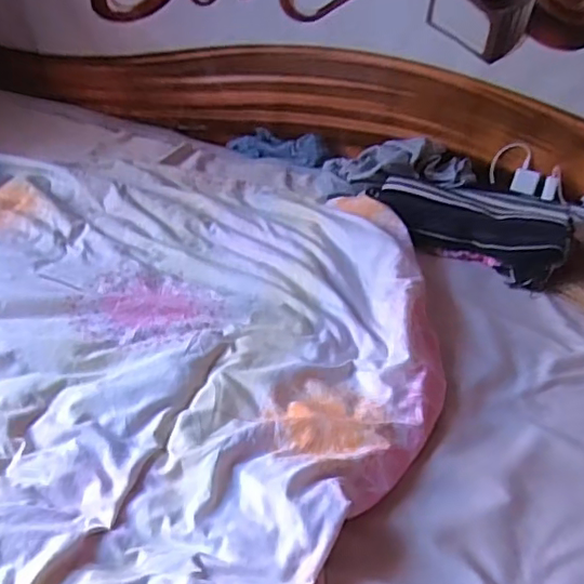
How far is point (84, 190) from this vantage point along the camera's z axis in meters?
1.149

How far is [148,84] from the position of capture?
1532mm

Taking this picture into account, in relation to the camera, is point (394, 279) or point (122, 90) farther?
point (122, 90)

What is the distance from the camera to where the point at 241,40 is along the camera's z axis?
55.10 inches

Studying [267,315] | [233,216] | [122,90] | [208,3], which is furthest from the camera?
[122,90]

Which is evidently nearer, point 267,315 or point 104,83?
point 267,315

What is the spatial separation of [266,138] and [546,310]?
74.1 cm

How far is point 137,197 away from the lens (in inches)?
45.28

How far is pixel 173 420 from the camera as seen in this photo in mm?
752

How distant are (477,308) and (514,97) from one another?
1.736 ft

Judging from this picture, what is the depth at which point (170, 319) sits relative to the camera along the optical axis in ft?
2.934

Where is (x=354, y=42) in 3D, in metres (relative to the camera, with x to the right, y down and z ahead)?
(0.134, -0.538, 1.328)

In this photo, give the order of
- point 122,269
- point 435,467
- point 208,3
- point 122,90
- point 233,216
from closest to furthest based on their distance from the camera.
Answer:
point 435,467
point 122,269
point 233,216
point 208,3
point 122,90

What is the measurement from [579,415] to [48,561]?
2.249 feet

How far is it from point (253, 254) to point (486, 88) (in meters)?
0.642

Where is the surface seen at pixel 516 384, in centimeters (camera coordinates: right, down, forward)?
(32.6, 13.4, 89.4)

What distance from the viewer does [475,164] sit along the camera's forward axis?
1.358 m

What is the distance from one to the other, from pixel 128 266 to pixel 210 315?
189 millimetres

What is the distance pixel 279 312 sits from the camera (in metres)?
0.904

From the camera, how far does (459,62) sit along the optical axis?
4.182ft

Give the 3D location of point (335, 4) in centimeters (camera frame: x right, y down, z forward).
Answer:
(9.2, -60.2, 129.1)

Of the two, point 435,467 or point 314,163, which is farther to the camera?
point 314,163

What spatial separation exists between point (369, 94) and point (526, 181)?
39.3 centimetres
